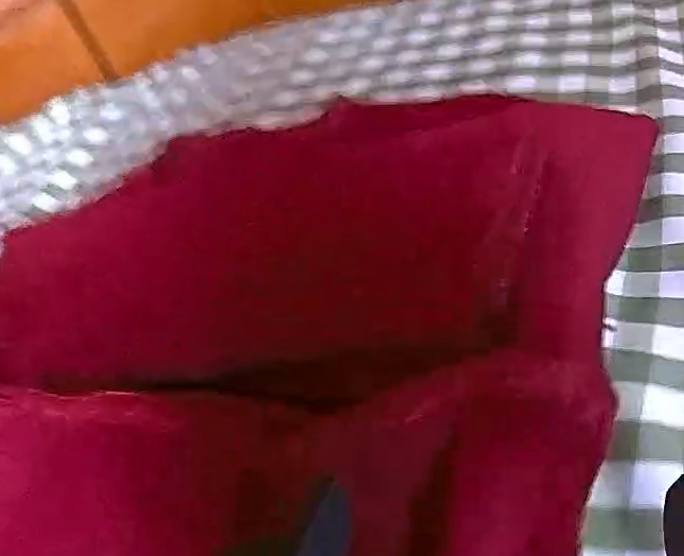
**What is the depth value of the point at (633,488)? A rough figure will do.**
Roughly 174mm from the viewpoint.

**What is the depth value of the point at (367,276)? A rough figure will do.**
Roughly 258mm from the viewpoint.

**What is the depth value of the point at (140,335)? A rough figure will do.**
Roughly 302mm from the viewpoint.

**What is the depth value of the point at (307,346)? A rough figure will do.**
Roughly 249mm from the viewpoint.

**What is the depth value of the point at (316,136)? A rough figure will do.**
Roughly 336mm from the viewpoint.

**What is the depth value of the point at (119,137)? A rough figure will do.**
Roughly 559mm from the viewpoint.

